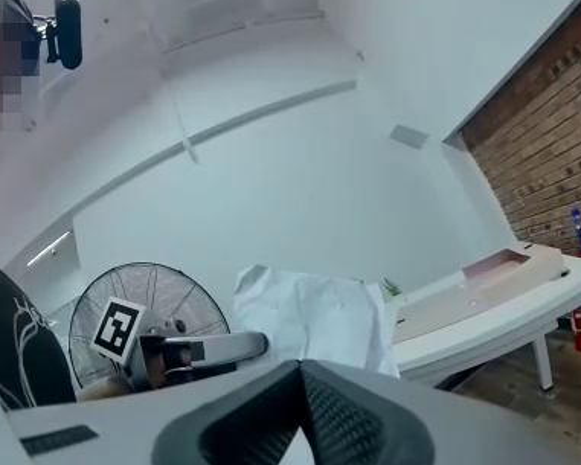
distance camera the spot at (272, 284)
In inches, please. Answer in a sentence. In this image, the depth of the spot at (272, 284) is roughly 10.4 inches.
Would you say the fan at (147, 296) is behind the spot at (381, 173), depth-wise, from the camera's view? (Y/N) N
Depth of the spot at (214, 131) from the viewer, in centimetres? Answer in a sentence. The depth of the spot at (214, 131) is 134.9 centimetres.
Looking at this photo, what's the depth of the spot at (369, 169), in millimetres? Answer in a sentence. The spot at (369, 169) has a depth from the camera of 1295 millimetres.
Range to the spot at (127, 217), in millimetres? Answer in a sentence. From where the picture was taken, the spot at (127, 217) is about 1255 millimetres away.
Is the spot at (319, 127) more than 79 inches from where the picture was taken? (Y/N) N
